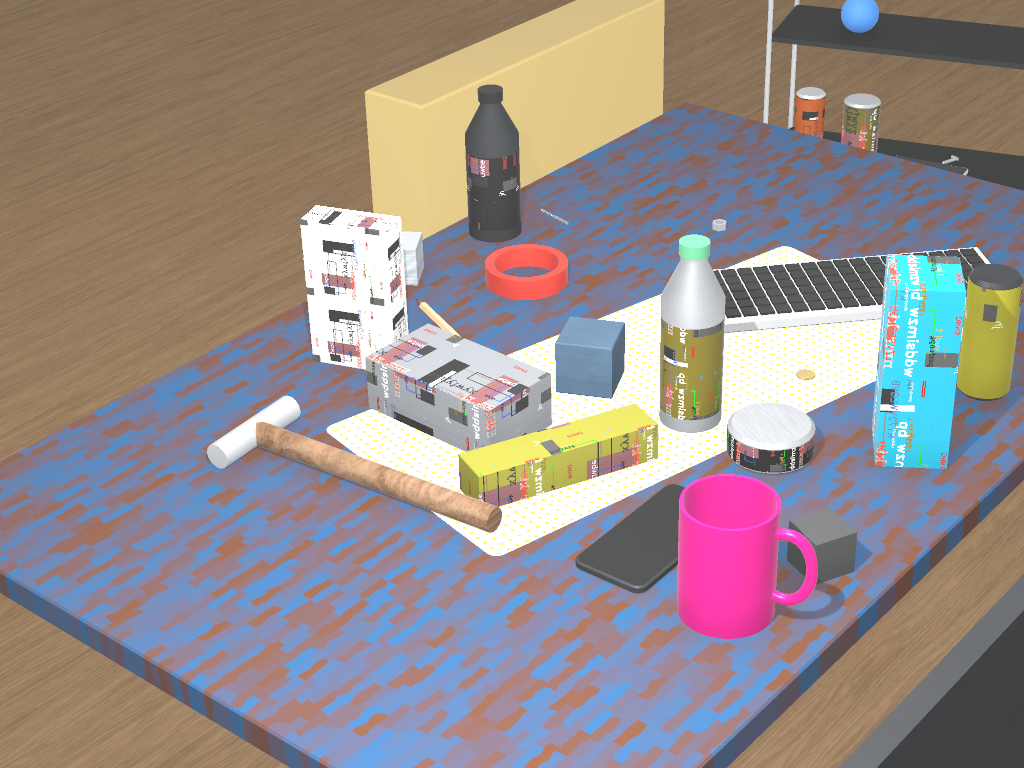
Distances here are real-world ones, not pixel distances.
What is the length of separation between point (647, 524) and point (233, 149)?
105.06 inches

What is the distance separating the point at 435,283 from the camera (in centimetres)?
210.9

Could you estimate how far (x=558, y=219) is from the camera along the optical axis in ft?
7.366

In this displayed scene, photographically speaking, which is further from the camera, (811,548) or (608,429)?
(608,429)

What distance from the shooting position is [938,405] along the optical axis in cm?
170.4

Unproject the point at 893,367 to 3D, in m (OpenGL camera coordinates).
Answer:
(0.356, 0.015, -1.690)

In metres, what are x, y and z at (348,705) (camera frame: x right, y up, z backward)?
(-0.132, -0.260, -1.464)

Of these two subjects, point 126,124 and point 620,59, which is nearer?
point 620,59

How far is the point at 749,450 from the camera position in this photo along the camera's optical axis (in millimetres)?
1729

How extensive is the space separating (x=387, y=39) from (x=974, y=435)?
3201 mm

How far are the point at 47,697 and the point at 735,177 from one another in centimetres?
116.6

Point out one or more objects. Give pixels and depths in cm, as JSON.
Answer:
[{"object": "can", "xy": [989, 331], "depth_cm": 180.2}, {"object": "cube", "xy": [590, 357], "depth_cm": 185.0}]

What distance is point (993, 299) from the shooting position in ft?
5.853

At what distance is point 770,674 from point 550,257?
76.4 cm

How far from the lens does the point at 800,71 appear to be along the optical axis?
445.8cm

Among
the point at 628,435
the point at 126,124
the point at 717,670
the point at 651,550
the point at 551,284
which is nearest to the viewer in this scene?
the point at 717,670

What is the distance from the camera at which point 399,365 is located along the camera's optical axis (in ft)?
5.969

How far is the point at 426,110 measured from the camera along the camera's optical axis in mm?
2854
